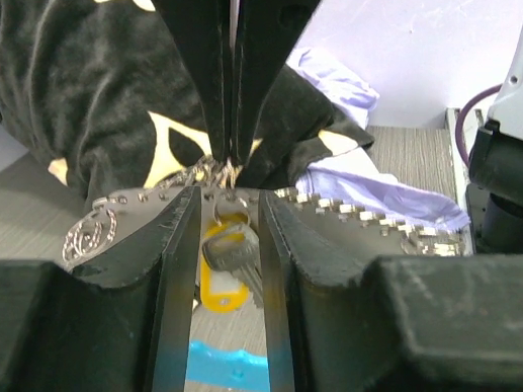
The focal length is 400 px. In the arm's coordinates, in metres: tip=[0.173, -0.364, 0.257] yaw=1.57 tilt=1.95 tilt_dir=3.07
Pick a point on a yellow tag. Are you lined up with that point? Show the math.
Yellow tag: pixel (224, 293)
Spot straight below the gripper: (227, 195)
Error right in the image ≈ -0.011 m
Error up in the image ≈ 0.004 m
Image right, in the arm's axes = (cos(yaw), sin(yaw)) = (cos(1.57), sin(1.57)) = (0.001, 1.000)
Image up, in the arm's axes = (-sin(yaw), cos(yaw)) = (-1.000, 0.001)
Move = error right × image right + error up × image up = -0.011 × (0.001, 1.000) + 0.004 × (-1.000, 0.001) = (-0.004, -0.011) m
Target = tip + move = (0.173, -0.364) + (-0.004, -0.011) = (0.169, -0.375) m
Length of the move = √((-0.004)² + (-0.011)²) = 0.012 m
Lined up (within 0.02 m)? 0.012 < 0.02, so yes
